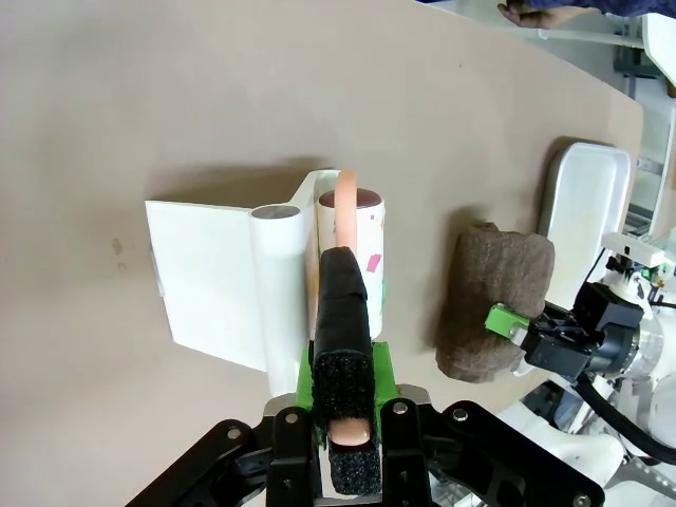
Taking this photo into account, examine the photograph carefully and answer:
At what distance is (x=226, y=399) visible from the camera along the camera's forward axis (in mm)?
301

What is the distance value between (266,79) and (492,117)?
232 millimetres

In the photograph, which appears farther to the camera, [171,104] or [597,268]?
[597,268]

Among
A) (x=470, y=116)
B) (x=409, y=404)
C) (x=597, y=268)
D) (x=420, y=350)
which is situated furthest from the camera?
(x=597, y=268)

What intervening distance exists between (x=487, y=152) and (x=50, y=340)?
0.409 metres

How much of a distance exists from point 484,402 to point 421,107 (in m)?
0.497

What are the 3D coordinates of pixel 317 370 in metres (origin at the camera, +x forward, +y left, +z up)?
(0.121, 0.009, -0.032)

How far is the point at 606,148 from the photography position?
46.4 centimetres

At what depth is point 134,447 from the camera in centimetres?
26.8

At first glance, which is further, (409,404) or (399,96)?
(399,96)

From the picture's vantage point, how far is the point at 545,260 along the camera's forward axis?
0.310 meters

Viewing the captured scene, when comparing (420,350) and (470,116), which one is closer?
(470,116)

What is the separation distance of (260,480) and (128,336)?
178 mm

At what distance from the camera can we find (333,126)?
25.7 centimetres

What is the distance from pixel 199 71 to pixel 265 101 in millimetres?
48

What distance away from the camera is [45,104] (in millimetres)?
152

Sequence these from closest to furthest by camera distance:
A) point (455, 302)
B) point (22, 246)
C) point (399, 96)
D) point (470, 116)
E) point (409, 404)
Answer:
point (409, 404)
point (22, 246)
point (399, 96)
point (470, 116)
point (455, 302)

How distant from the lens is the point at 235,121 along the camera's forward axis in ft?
0.722

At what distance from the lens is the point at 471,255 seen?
0.342 m

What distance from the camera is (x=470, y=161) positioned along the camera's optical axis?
0.344m

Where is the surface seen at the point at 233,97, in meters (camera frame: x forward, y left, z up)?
(0.213, 0.069, 0.109)

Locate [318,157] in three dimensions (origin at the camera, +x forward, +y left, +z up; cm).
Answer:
(26.1, 1.9, 8.1)

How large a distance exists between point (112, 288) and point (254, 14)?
0.645 feet
